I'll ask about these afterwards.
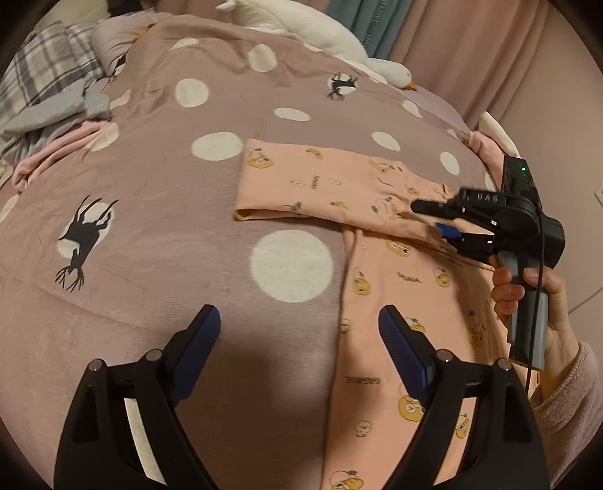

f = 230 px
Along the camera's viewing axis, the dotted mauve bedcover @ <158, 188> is 19.8 cm out.
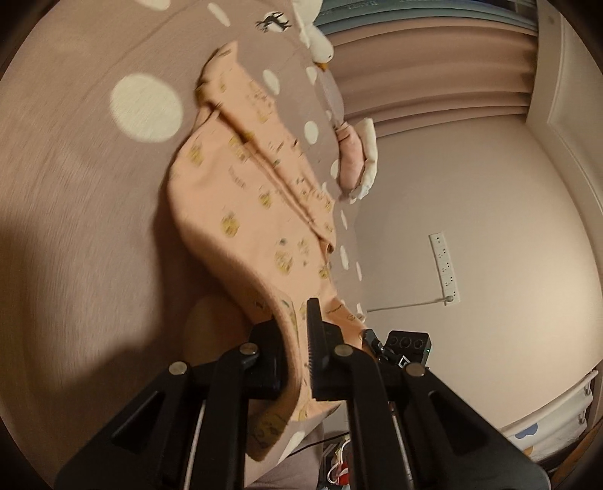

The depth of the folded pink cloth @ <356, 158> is 71.9 cm.
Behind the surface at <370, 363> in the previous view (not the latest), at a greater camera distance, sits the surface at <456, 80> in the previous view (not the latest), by 74.4 cm.
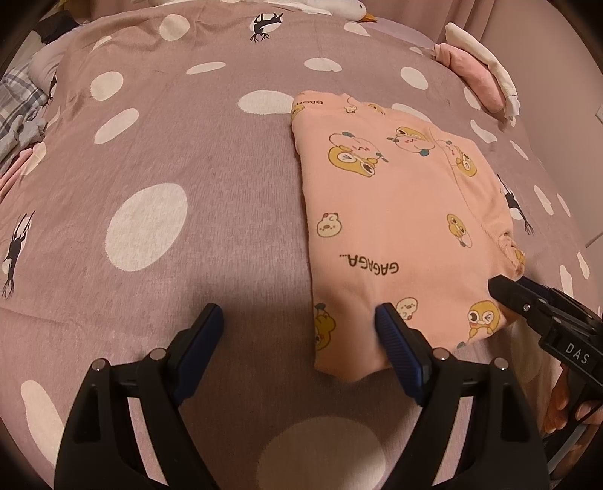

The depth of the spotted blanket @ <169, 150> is 16.7 cm.
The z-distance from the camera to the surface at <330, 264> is 11.0 cm.
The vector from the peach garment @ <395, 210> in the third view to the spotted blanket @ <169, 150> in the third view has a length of 18.7 cm.
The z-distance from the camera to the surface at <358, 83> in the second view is 120.4 cm.
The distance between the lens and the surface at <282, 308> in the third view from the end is 16.4 cm.
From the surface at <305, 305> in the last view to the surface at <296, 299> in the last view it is 0.6 cm.
